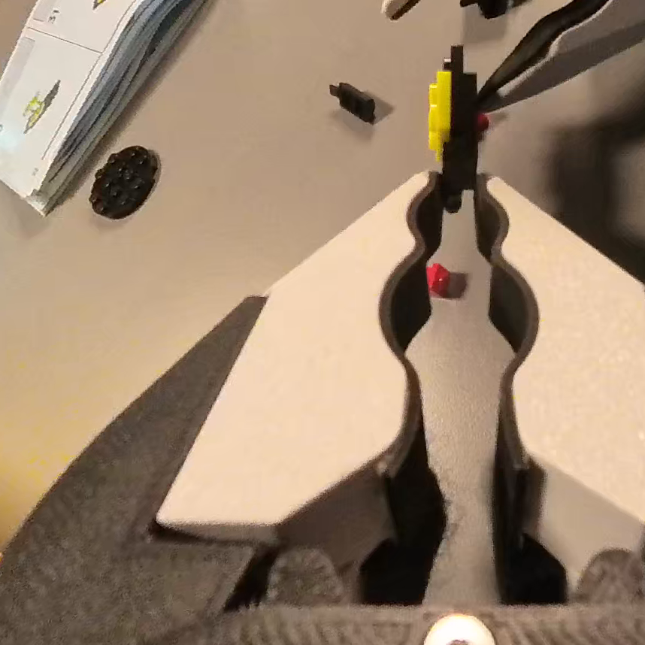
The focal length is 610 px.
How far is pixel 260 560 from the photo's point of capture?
6.9cm

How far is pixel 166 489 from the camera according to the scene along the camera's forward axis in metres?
0.076

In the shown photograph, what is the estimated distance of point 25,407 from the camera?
25.7 centimetres

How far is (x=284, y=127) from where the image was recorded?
226 millimetres

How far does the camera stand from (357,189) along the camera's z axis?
0.197 m

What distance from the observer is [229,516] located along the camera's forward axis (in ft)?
0.236
